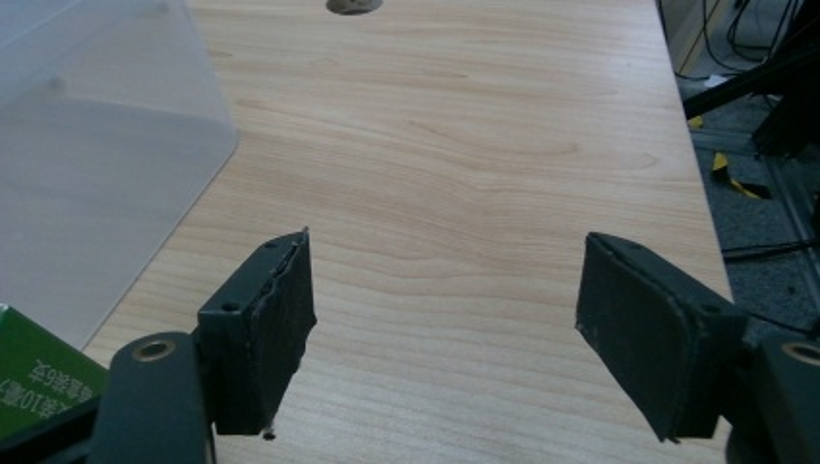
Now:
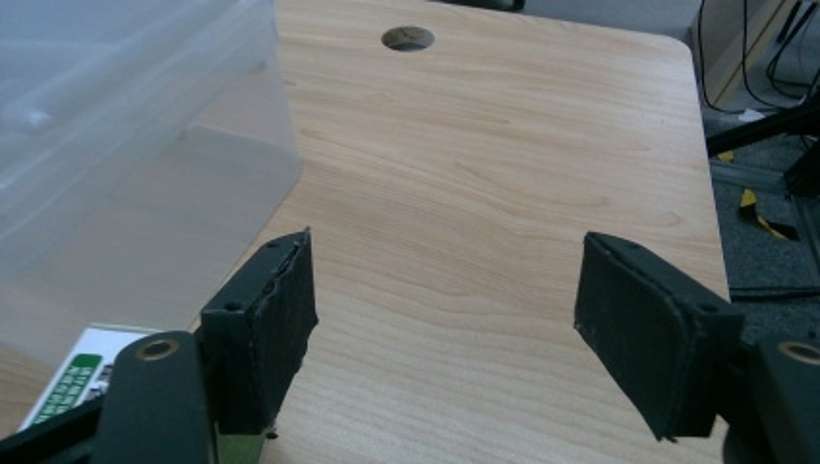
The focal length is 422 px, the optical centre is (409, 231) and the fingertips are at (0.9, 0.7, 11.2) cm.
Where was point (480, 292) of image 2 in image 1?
[441, 254]
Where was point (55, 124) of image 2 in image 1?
out of view
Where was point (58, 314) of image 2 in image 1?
out of view
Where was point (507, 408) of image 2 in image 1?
[478, 379]
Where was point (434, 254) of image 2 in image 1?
[388, 217]
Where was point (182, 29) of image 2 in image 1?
out of view
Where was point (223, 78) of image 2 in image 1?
[108, 18]
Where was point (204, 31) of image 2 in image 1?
out of view
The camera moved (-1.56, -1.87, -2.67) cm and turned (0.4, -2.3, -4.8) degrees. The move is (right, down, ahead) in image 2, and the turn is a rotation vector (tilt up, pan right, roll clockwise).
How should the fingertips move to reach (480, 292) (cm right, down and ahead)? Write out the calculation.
Same point in image 1: (441, 254)
Lens distortion: small
Corrected for the turn = (441, 254) rotated by (-0.4, 2.3, 4.8) degrees = (456, 260)
Shift in y = 260 - 292 = -32 px
Pixels from centre = 260 - 231 = 29 px
Depth = (focal length * move down - pixels from centre * move ahead) / shift = (422 * (-1.87) - 29 * (-2.67)) / (-32) = (-789.14 - (-77.43)) / (-32) = -711.71 / (-32) = 22.2 cm
Right of the camera = (x - centre x) * depth / focal length = (480 - 409) * 22.2 / 422 = 3.7 cm
Down from the camera = (y - centre y) * depth / focal length = (292 - 231) * 22.2 / 422 = 3.2 cm
From the fingertips = (right, down, depth) - fingertips = (3.7, 3.2, 22.2) - (0.9, 0.7, 11.2) = (2.8, 2.5, 11.0) cm
Would closing now pinch that exact spot? no
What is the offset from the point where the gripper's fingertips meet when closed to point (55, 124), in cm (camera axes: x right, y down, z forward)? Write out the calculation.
Same point in image 1: out of view, so can't triangulate
Depth by eye ~ 12.2 cm
Right of the camera ~ -10.4 cm
Down from the camera ~ -3.1 cm
From the fingertips = (right, down, depth) - fingertips = (-10.4, -3.1, 12.2) - (0.9, 0.7, 11.2) = (-11.3, -3.8, 1.0) cm
Would closing now pinch that exact spot? no
